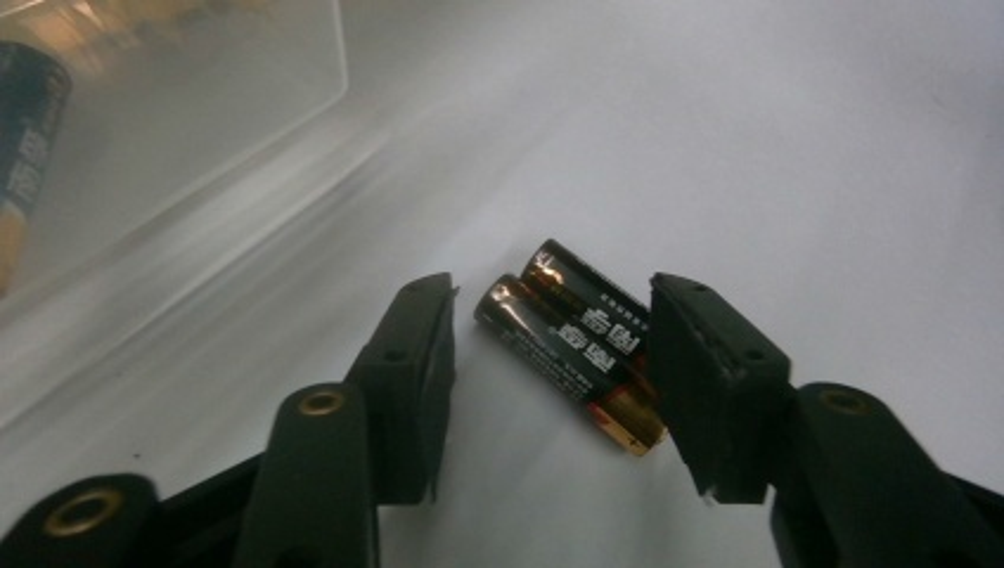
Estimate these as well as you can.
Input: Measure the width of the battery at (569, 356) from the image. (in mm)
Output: 14 millimeters
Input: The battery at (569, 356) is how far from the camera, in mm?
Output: 113 millimeters
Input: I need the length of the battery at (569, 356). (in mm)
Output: 50 millimeters
